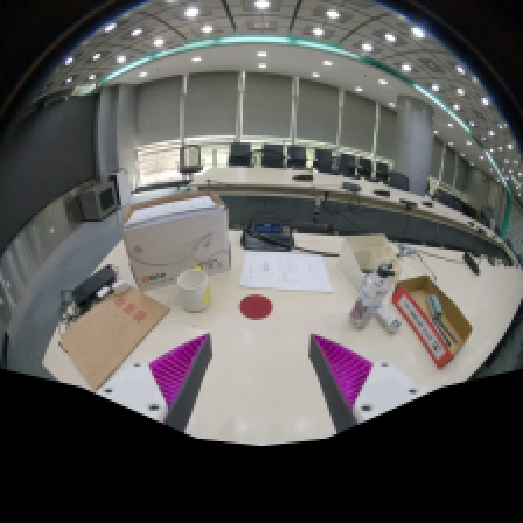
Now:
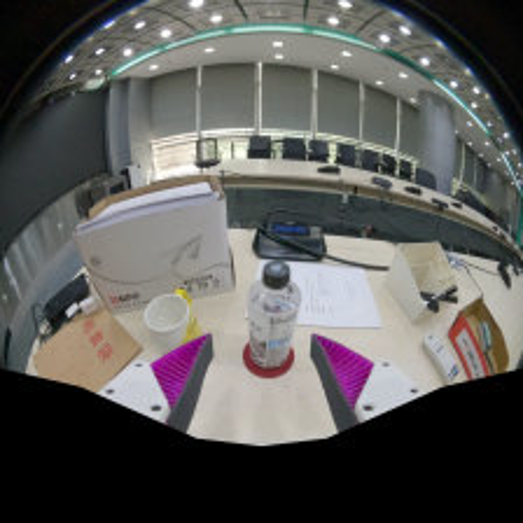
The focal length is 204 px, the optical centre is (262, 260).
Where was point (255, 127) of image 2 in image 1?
[236, 134]
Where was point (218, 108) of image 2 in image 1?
[201, 116]
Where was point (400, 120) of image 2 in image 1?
[378, 124]
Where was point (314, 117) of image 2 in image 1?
[293, 124]
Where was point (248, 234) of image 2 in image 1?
[236, 234]
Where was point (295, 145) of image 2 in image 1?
[273, 153]
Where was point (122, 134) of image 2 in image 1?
[110, 140]
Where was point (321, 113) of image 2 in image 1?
[299, 120]
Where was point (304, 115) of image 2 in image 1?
[284, 122]
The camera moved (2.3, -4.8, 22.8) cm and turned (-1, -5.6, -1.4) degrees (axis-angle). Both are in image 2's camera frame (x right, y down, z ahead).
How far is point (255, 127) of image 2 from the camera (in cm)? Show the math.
In image 1: (236, 134)
Lens distortion: too large to triangulate
Estimated depth ~ 394.7 cm
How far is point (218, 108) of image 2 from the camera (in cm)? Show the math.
In image 1: (201, 116)
Lens distortion: too large to triangulate
Estimated depth ~ 359.0 cm
